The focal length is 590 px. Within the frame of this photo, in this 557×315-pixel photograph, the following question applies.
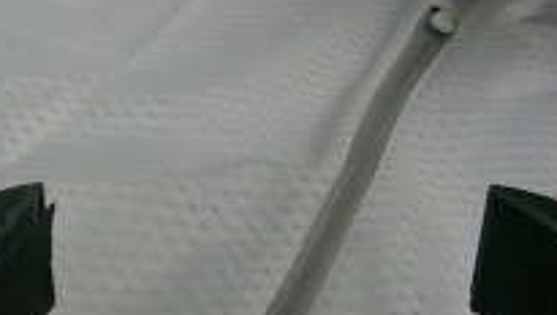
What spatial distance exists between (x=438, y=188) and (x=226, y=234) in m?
0.084

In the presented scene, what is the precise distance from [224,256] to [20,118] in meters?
0.096

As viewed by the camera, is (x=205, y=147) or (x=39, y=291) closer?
(x=39, y=291)

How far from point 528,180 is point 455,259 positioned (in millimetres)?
53

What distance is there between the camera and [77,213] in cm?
18.9

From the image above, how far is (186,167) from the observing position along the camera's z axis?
0.211 metres

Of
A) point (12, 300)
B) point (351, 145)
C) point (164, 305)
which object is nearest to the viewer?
point (12, 300)

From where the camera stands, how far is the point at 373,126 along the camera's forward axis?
0.794 feet

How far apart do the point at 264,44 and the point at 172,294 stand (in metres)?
0.131

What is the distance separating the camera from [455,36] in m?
0.291

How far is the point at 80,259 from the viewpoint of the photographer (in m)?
0.178

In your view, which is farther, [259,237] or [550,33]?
[550,33]

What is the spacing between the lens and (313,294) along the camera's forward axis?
0.187m

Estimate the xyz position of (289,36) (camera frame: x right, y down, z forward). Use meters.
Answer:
(0.004, -0.055, 0.273)

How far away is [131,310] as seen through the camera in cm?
17.1

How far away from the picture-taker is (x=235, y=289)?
0.599 feet

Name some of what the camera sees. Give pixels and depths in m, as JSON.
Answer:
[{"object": "zipper", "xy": [316, 251], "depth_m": 0.198}]

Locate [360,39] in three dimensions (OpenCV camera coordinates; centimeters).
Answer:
(3.6, -5.4, 27.9)
